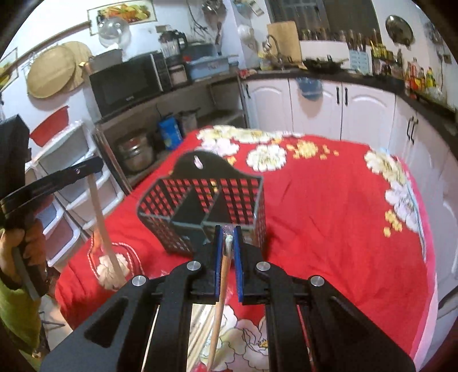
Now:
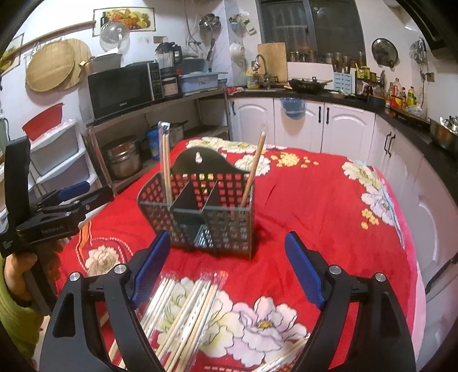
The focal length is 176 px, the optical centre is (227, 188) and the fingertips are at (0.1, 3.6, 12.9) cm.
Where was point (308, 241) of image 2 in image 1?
[323, 253]
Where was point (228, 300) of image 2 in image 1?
[232, 315]
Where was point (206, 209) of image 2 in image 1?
[206, 225]
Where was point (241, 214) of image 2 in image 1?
[244, 230]
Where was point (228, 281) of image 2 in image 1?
[233, 296]
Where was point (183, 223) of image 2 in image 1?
[186, 235]
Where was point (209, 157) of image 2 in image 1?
[210, 162]
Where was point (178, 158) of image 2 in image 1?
[176, 164]
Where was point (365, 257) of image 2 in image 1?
[385, 273]
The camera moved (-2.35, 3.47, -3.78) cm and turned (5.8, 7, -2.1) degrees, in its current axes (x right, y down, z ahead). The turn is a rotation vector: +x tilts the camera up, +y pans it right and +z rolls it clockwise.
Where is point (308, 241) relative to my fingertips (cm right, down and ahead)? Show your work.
Same point in image 1: (323, 253)
Lens distortion: too large to triangulate
Estimated depth ≈ 26.5 cm
Right of the camera ≈ 13.6 cm
Down from the camera ≈ 9.0 cm
Offset = (right, down, depth) - fingertips = (13.6, 9.0, 26.5) - (0.1, 3.6, 12.9) = (13.5, 5.4, 13.6) cm
Between the fingers? no
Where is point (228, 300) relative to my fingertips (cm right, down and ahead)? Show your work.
Same point in image 1: (232, 315)
Lens distortion: too large to triangulate
Estimated depth ≈ 21.2 cm
Right of the camera ≈ 0.1 cm
Down from the camera ≈ 15.7 cm
Offset = (right, down, depth) - fingertips = (0.1, 15.7, 21.2) - (0.1, 3.6, 12.9) = (0.0, 12.1, 8.3) cm
Between the fingers? no
